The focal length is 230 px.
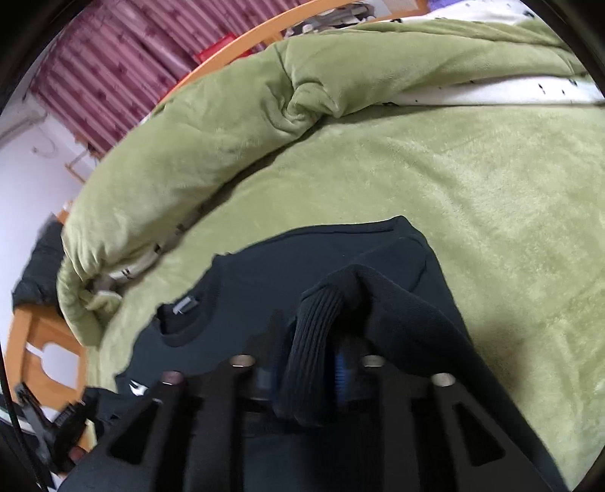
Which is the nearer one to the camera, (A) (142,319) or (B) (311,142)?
(B) (311,142)

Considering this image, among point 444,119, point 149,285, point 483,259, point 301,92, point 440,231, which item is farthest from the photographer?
point 149,285

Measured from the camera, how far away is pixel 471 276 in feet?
0.45

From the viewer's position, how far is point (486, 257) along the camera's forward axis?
136mm

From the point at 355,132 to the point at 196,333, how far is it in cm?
33.9

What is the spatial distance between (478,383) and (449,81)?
338 mm

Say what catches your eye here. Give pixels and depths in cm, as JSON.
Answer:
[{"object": "ribbed hem", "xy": [314, 341], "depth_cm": 9.7}, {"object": "sweater", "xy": [265, 280], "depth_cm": 23.0}]

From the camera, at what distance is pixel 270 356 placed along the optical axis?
8.3 centimetres

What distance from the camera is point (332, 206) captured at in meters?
0.24

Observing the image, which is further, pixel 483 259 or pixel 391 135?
pixel 391 135

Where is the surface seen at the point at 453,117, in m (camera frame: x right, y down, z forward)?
(0.190, -0.182, 0.217)

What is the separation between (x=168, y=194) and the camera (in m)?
0.33

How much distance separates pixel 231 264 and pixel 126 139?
16.40 inches

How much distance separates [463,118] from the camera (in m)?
0.21

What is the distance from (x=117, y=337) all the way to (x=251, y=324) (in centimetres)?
49.4

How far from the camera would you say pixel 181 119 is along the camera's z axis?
32.0 cm

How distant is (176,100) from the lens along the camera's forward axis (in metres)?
0.34

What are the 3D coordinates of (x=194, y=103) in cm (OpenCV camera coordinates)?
(-20.5, -27.9, 31.8)
